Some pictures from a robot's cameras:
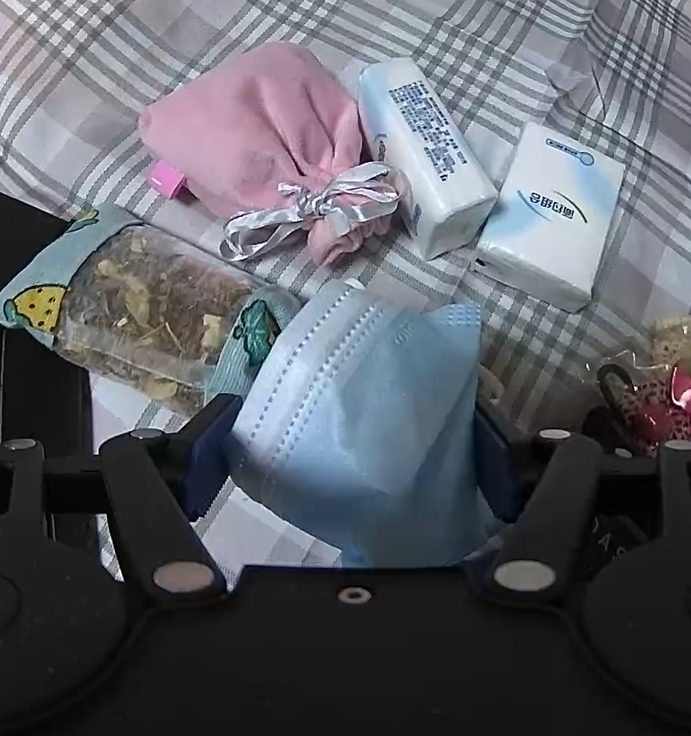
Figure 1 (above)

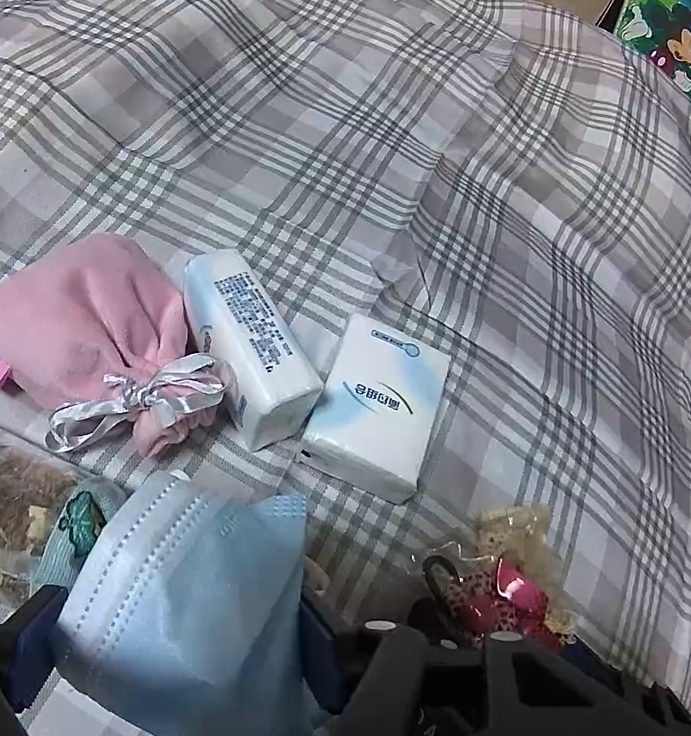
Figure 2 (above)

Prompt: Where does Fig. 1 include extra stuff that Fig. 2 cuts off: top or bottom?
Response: bottom

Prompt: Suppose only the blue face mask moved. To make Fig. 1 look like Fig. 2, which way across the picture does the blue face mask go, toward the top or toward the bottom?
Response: toward the bottom

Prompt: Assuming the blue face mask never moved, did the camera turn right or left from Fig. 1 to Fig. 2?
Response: right

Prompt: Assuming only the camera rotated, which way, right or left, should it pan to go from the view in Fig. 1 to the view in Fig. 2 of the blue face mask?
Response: right

